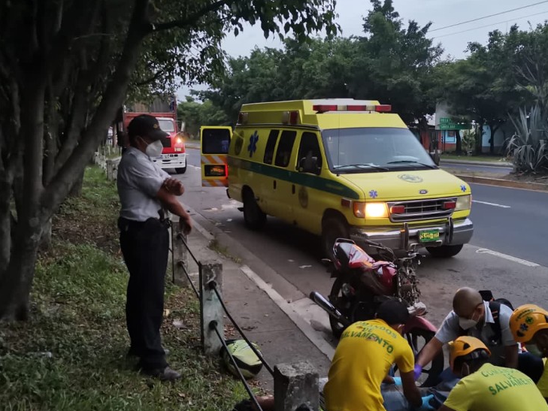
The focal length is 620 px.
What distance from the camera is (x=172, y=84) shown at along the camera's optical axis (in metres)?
17.1

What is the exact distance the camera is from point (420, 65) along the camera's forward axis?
3422 cm

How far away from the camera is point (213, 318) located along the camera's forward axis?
4.87 meters

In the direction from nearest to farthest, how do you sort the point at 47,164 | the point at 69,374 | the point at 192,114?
the point at 69,374
the point at 47,164
the point at 192,114

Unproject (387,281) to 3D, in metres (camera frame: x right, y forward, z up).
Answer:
(0.94, 5.05, -0.63)

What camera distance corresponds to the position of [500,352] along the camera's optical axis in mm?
4347

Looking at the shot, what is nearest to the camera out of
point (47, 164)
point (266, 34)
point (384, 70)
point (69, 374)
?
point (69, 374)

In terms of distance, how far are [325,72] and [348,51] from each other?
6.28ft

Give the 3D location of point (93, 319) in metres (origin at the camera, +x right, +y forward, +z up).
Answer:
(-1.58, 5.47, -1.00)

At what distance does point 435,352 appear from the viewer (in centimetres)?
459

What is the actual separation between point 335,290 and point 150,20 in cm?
307

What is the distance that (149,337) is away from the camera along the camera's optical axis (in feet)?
14.3

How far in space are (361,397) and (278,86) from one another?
39232 mm

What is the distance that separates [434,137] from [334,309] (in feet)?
28.4

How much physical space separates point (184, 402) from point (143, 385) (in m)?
0.34

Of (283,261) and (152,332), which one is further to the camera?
(283,261)

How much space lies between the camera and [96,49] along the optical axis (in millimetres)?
9215

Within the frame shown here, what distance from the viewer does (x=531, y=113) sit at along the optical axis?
68.6 feet

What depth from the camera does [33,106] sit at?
15.6 feet

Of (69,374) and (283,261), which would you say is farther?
(283,261)

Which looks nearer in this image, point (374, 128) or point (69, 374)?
point (69, 374)

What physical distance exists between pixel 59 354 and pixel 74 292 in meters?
1.75

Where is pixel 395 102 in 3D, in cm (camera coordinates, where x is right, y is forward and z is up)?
(678, 3424, 573)
